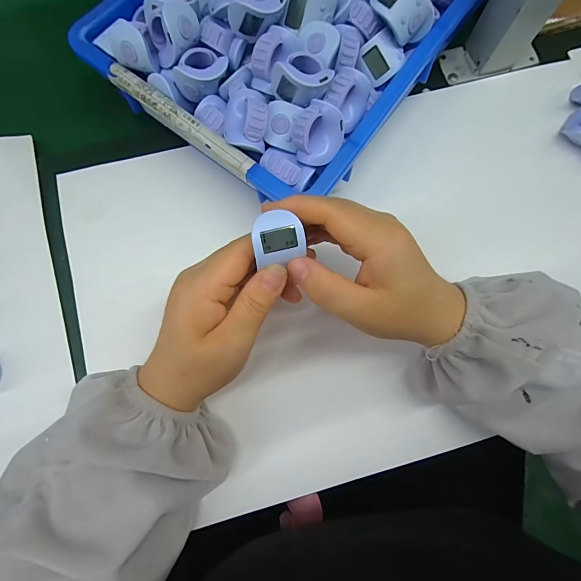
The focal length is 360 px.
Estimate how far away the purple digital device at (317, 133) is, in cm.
25.4
